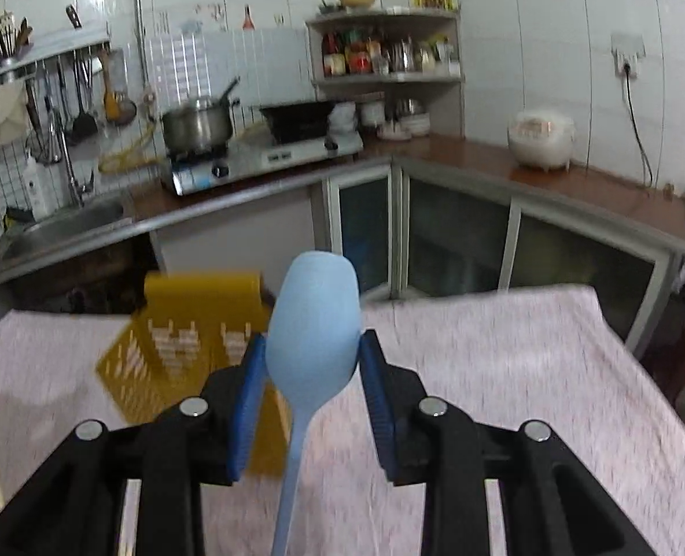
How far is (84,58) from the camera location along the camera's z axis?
0.871m

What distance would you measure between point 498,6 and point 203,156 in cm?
141.9

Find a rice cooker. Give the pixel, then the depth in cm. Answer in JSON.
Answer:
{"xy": [542, 140], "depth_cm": 98.6}

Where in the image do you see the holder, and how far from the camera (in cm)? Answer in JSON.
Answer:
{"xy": [189, 325], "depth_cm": 28.6}

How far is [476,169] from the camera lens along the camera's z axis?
3.573ft

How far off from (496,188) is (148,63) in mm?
1377

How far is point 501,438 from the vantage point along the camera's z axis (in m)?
0.073

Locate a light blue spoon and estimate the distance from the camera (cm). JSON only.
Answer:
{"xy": [313, 325], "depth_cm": 12.0}

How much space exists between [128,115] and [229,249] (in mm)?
711

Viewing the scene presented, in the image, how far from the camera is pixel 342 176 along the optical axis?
119.8 centimetres

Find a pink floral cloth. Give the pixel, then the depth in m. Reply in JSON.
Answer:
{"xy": [513, 388], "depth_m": 0.350}

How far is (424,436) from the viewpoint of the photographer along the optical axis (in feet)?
0.245

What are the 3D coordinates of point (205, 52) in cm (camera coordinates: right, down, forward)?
(-56.9, -95.6, 121.1)

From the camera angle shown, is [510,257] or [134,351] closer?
[134,351]

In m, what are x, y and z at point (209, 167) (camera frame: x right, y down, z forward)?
(-0.395, -0.327, 0.977)

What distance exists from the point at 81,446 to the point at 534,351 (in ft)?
1.481

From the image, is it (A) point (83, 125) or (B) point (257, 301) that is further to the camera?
(A) point (83, 125)

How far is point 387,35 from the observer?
1.522 meters

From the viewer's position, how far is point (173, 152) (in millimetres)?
1043

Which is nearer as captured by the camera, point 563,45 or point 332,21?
point 563,45

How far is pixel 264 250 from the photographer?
1201 millimetres
